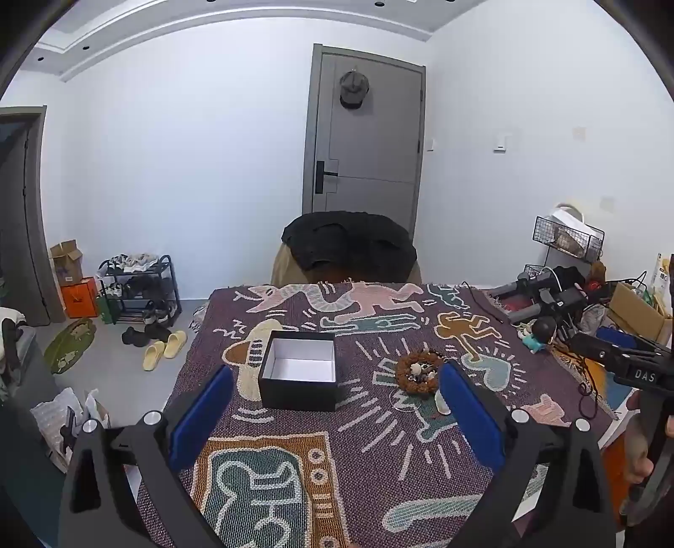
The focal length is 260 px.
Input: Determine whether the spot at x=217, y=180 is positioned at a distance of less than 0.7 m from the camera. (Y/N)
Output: N
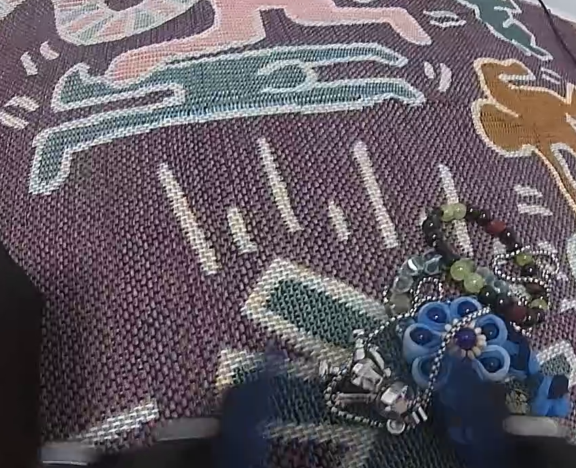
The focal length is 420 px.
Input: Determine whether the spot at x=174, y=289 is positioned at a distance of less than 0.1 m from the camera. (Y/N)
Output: N
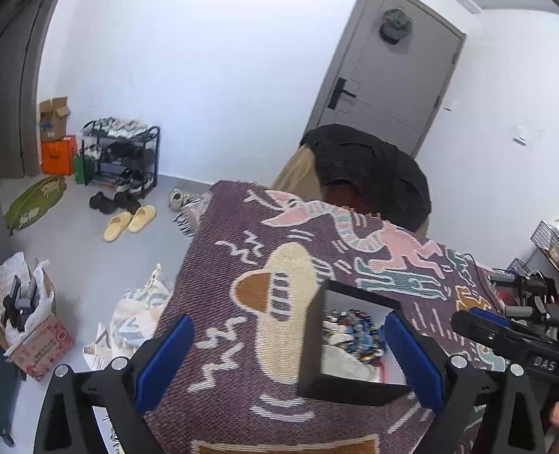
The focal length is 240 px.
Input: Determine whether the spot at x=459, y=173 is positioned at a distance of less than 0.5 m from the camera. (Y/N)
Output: N
